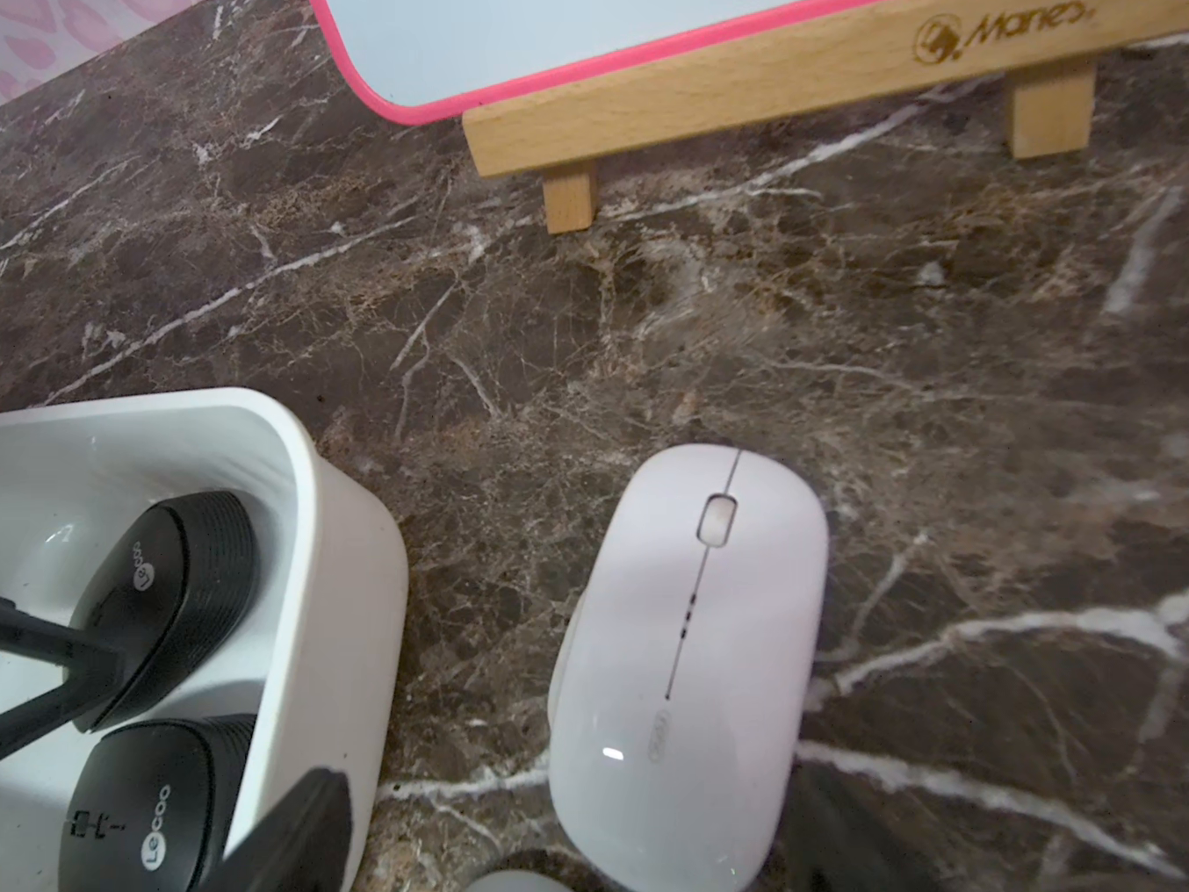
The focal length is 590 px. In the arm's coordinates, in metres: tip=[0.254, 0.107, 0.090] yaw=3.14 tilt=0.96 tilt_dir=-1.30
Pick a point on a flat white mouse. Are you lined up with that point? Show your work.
Flat white mouse: pixel (688, 668)
Spot straight below the gripper: (638, 792)
Error right in the image ≈ 0.014 m
Error up in the image ≈ 0.025 m
Image right, in the arm's axes = (cos(yaw), sin(yaw)) = (cos(3.14), sin(3.14)) = (-1.000, 0.002)
Image up, in the arm's axes = (-sin(yaw), cos(yaw)) = (-0.002, -1.000)
Move = error right × image right + error up × image up = 0.014 × (-1.000, 0.002) + 0.025 × (-0.002, -1.000) = (-0.014, -0.025) m
Goal = tip + move = (0.254, 0.107) + (-0.014, -0.025) = (0.240, 0.082) m
Length of the move = √((-0.014)² + (-0.025)²) = 0.029 m
Lined up (within 0.02 m)? 0.029 ≥ 0.02, so no
